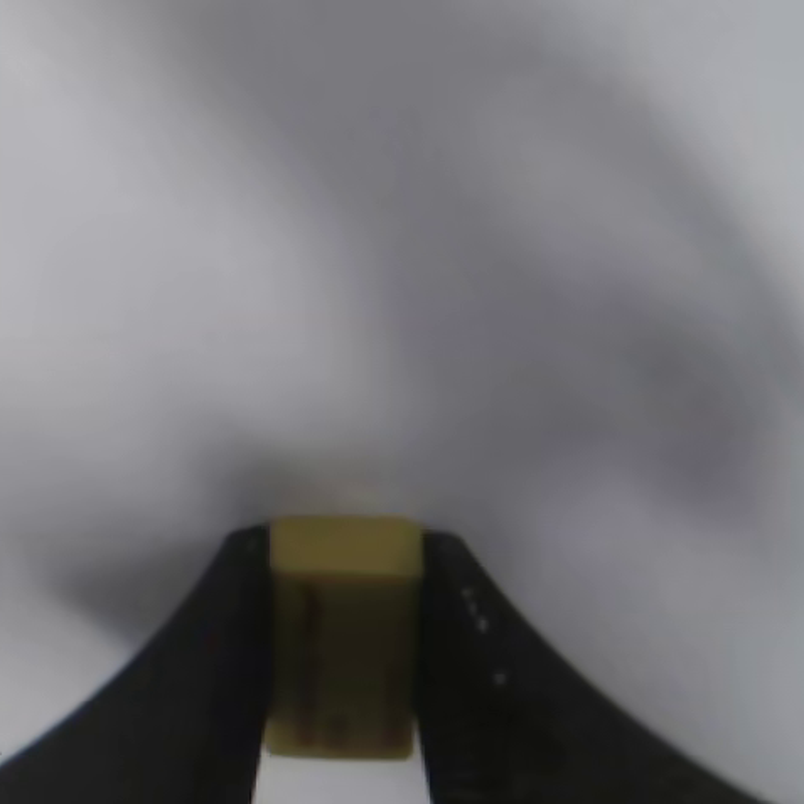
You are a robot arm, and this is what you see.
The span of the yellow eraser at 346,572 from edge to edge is 0.02 m.
